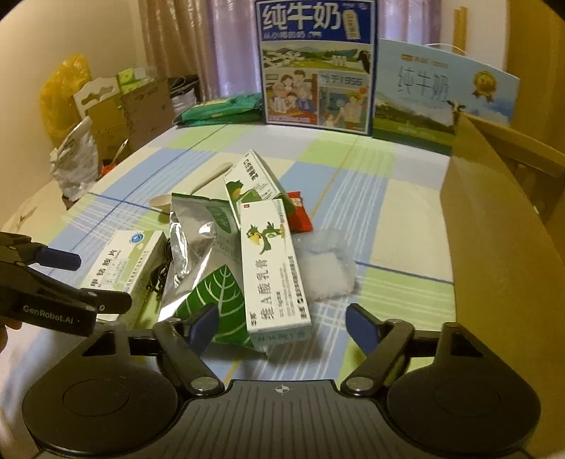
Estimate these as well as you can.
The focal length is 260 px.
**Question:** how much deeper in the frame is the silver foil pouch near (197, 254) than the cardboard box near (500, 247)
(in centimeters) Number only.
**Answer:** 8.6

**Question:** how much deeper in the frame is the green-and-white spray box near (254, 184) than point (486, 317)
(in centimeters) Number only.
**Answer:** 14.0

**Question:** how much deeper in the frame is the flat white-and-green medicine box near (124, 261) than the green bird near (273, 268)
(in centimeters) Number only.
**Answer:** 5.7

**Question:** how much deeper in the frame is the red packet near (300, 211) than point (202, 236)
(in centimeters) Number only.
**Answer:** 6.1

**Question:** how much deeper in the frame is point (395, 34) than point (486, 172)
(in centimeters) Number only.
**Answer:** 72.4

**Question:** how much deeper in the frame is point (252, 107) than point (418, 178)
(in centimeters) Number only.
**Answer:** 14.4

